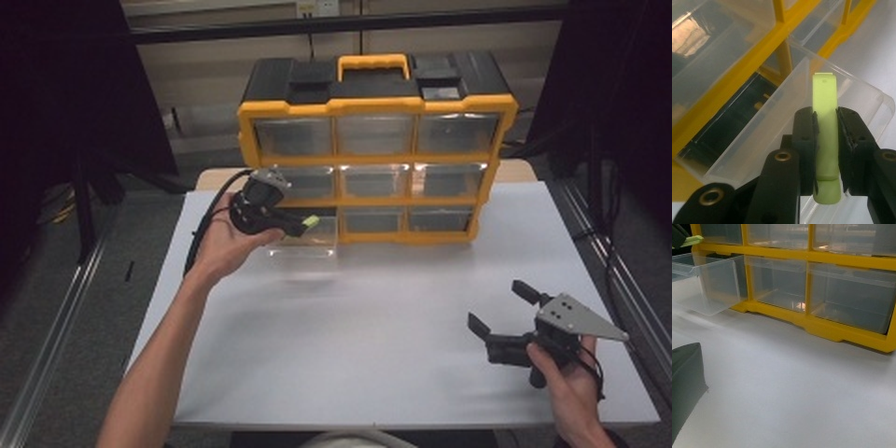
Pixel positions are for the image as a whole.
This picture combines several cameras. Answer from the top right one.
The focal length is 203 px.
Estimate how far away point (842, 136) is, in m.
0.083
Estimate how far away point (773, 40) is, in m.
0.149
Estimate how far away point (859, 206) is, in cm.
20.9
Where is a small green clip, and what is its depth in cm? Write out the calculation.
Position in the image: (825, 122)
Endpoints: (826, 73), (827, 203)
Apparent size = √((827 - 826)² + (203 - 73)²) = 130 px
Real size ≈ 5.7 cm
Distance = focal length × real size / apparent size = 203 × 5.7 / 130 = 8.9 cm
